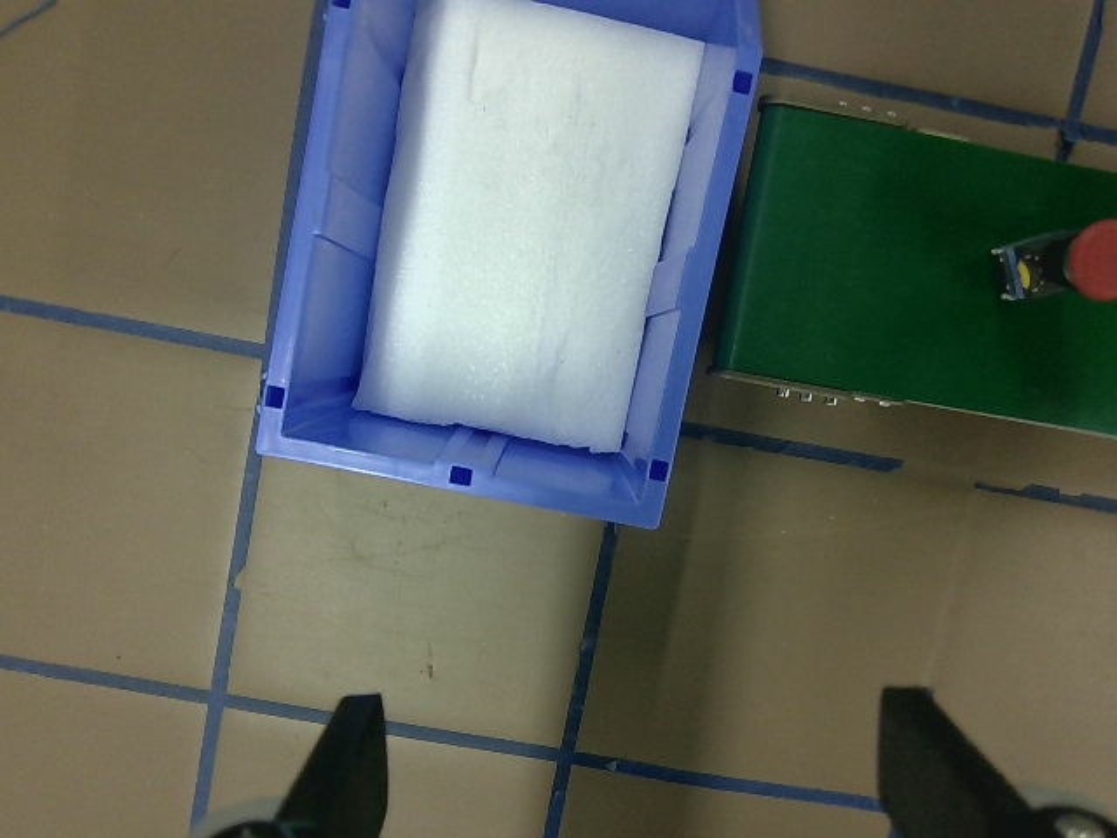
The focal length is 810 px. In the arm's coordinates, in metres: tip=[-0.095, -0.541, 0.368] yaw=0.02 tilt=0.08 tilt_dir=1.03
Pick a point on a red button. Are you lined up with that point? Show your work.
Red button: pixel (1091, 261)
Spot straight below the gripper: (573, 516)
Error right in the picture ≈ 0.257 m
Error up in the picture ≈ 0.119 m
Picture right, in the arm's axes = (cos(yaw), sin(yaw)) = (cos(0.02), sin(0.02)) = (1.000, 0.020)
Picture up, in the arm's axes = (-sin(yaw), cos(yaw)) = (-0.020, 1.000)
Move = error right × picture right + error up × picture up = 0.257 × (1.000, 0.020) + 0.119 × (-0.020, 1.000) = (0.255, 0.124) m
New position = tip + move = (-0.095, -0.541) + (0.255, 0.124) = (0.160, -0.417) m
Length of the move = √(0.255² + 0.124²) = 0.284 m
Lined up (within 0.02 m)? 0.284 ≥ 0.02, so no
